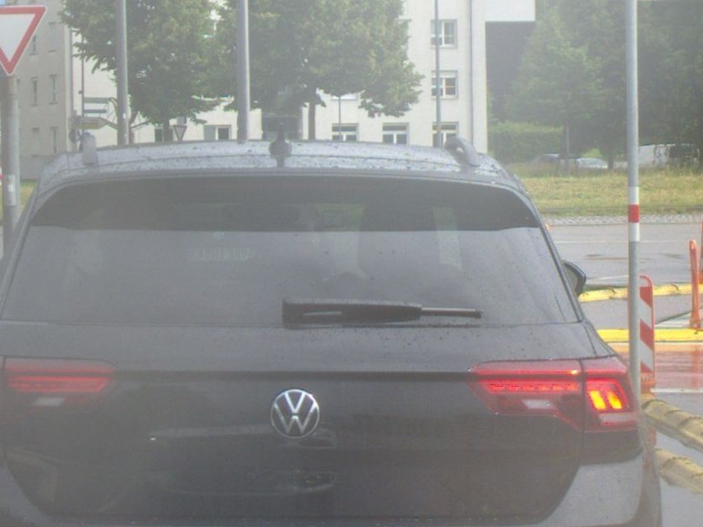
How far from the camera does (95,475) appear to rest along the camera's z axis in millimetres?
6111

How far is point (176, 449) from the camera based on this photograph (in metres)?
6.08

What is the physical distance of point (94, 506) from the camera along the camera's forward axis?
6106mm

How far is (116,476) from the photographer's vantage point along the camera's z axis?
6.11 m

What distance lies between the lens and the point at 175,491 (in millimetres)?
6093

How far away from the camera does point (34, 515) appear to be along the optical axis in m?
6.12

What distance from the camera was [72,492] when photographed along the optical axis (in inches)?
241

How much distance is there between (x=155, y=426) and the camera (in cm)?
610
